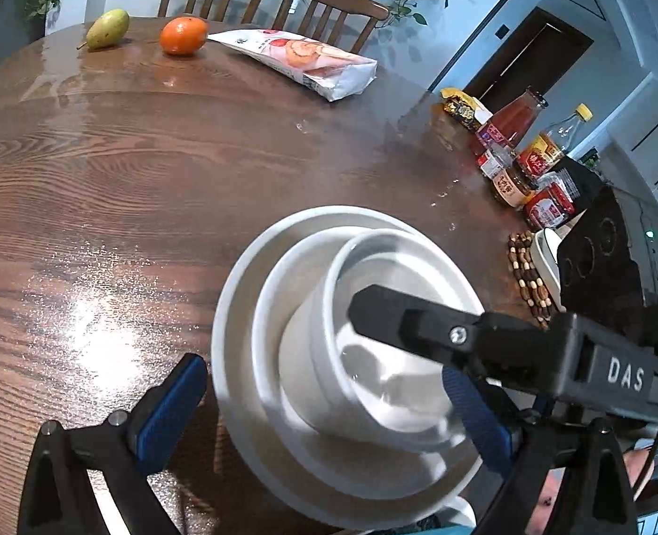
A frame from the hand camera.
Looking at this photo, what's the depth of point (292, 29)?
The depth is 35.0 in.

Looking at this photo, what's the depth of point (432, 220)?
The depth is 10.7 in.

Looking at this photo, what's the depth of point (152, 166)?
The depth is 6.5 in.

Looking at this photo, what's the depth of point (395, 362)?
The depth is 5.2 in.

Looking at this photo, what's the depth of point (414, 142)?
The depth is 13.9 in.

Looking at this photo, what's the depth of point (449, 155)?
The depth is 15.4 in.

